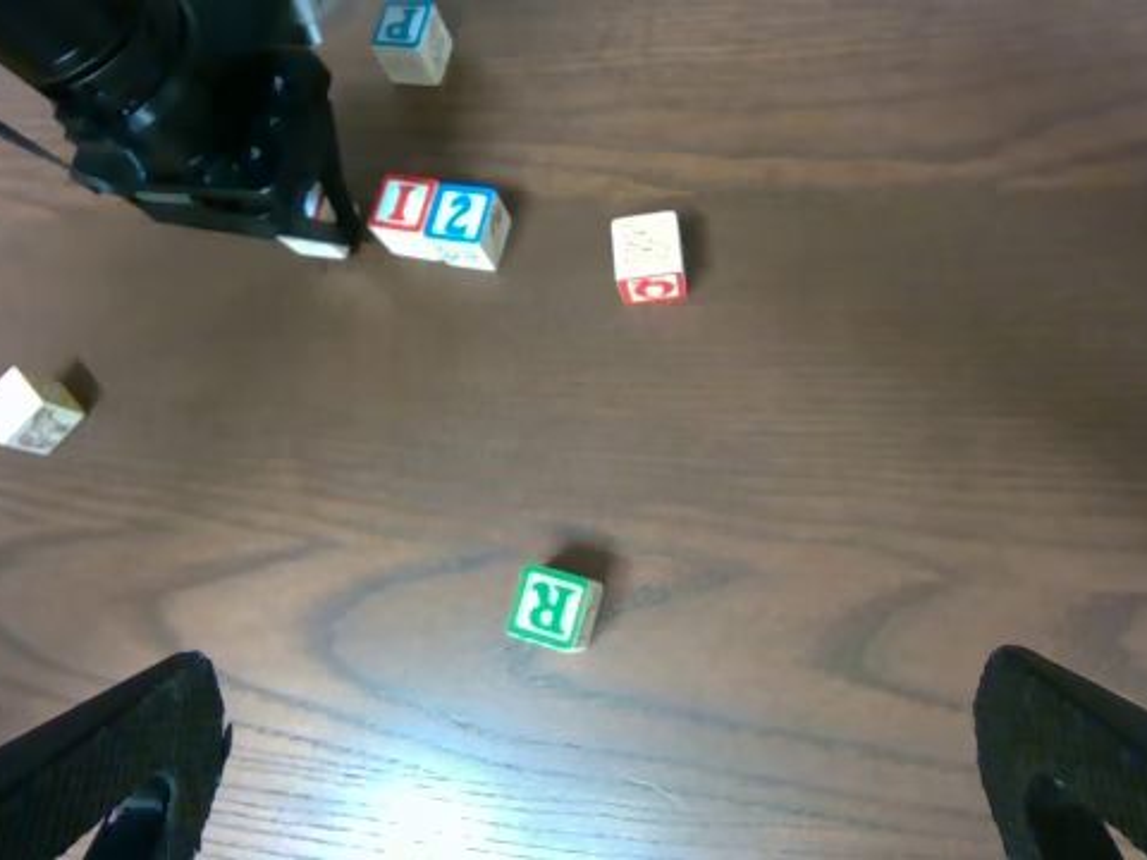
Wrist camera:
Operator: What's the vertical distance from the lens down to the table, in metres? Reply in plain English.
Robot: The camera is at 0.343 m.
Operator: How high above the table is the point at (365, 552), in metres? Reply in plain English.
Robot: It's 0.000 m up.
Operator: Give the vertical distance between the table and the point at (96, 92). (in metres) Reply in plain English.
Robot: Its height is 0.157 m.
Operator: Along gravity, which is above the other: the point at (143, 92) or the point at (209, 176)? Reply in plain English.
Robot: It's the point at (143, 92).
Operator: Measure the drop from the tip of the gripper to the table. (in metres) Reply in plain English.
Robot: The drop is 0.244 m.
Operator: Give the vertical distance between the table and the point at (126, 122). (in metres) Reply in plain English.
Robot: Its height is 0.143 m.
